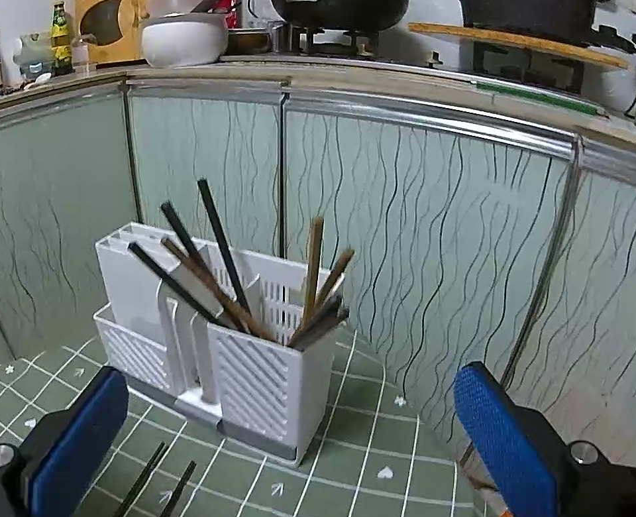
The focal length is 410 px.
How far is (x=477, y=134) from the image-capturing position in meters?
0.48

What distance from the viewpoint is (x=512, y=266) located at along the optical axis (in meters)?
0.53

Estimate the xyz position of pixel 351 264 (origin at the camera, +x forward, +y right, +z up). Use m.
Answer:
(0.683, 0.056, -0.009)

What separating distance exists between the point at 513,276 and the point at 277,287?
35.5 centimetres

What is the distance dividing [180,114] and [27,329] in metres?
0.60

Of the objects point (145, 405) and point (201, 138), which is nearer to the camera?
point (145, 405)

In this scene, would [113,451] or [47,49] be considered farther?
[47,49]

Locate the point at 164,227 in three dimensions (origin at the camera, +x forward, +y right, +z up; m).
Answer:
(0.924, -0.365, 0.074)

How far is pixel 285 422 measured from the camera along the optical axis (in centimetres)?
33.2

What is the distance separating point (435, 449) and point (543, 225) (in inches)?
12.40

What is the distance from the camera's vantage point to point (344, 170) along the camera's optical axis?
0.62m

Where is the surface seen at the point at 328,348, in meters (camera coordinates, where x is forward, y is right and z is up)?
(0.346, 0.009, -0.078)

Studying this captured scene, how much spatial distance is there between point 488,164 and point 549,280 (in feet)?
0.58

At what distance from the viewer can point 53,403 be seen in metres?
0.39

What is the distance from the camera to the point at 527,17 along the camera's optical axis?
54.4 centimetres

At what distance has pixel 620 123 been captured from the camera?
16.57 inches

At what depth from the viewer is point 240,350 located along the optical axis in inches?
12.09

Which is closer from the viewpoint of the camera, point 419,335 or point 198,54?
point 419,335

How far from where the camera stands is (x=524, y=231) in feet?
1.64

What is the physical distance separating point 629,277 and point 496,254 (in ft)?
0.66

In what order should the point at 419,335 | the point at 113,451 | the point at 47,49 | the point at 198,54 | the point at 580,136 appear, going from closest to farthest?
the point at 113,451, the point at 580,136, the point at 419,335, the point at 198,54, the point at 47,49

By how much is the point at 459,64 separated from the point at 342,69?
553mm

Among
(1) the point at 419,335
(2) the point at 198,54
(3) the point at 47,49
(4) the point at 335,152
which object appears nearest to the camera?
(4) the point at 335,152
